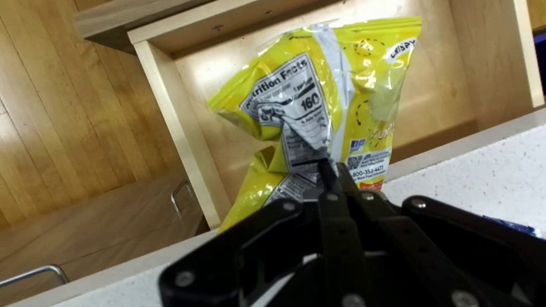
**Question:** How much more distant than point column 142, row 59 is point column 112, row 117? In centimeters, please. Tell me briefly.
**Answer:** About 76.9 cm.

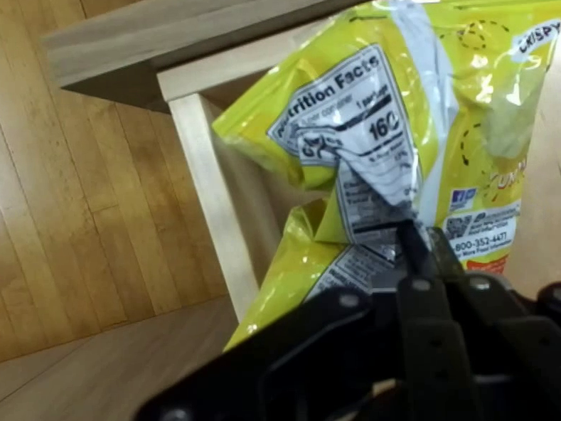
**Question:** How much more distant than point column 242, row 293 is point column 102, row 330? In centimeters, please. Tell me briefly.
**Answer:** About 86.3 cm.

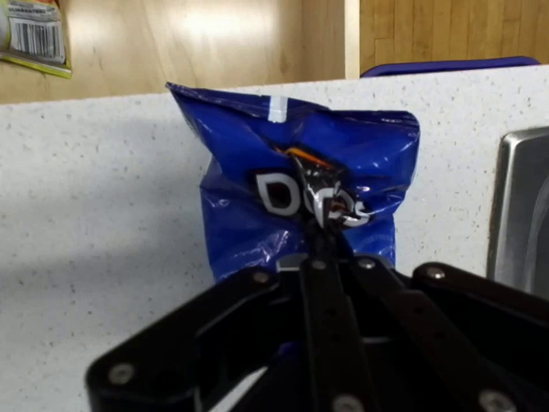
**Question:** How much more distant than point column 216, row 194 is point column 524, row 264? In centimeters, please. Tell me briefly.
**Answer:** About 17.5 cm.

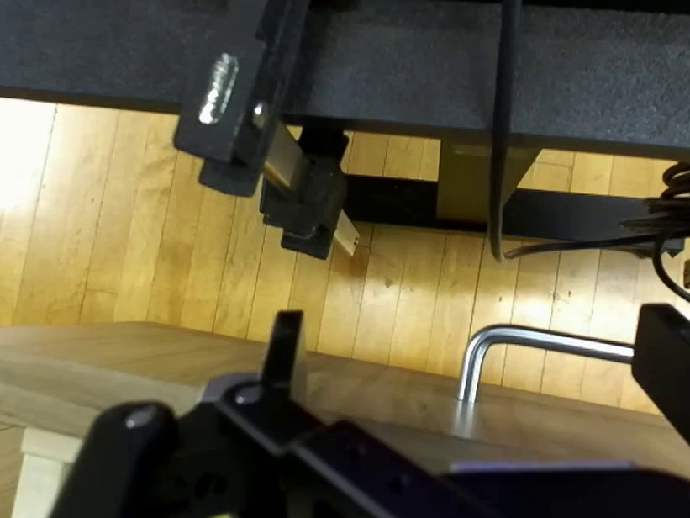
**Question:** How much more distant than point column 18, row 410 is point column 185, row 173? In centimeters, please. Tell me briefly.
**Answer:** About 87.2 cm.

